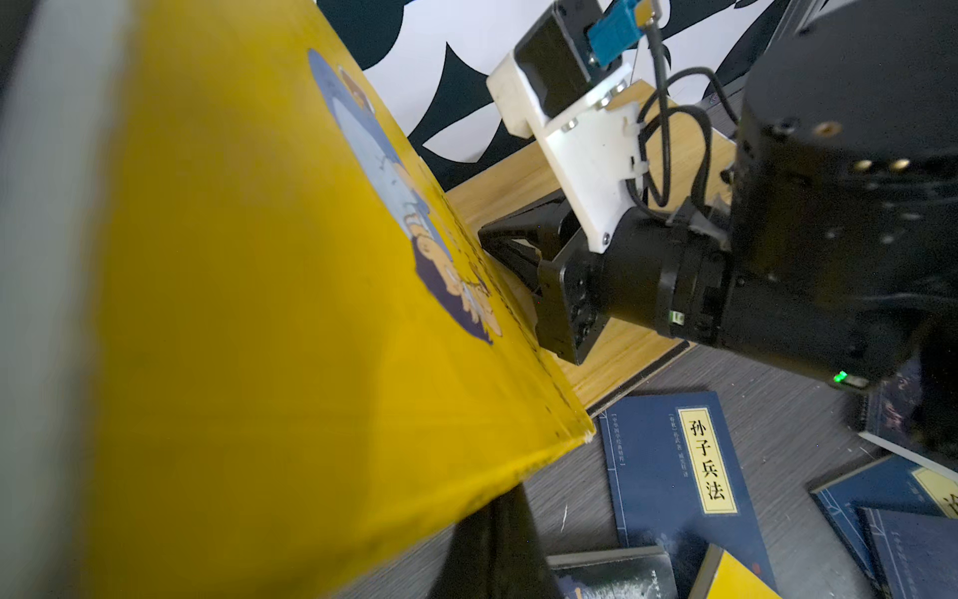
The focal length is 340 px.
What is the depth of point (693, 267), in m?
0.14
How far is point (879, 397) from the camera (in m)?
0.34
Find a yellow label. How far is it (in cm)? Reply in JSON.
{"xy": [716, 495], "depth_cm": 33.3}
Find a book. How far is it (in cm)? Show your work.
Pixel: (676, 481)
Edge pixels: (615, 518), (744, 480)
Span in the image = sqrt((744 - 615)**2 + (518 - 480)**2) = 134 px
Real span ~ 13.2 cm
Depth = focal length * real span / span in the image = 340 * 13.2 / 134 = 33.5 cm
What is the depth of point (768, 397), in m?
0.37
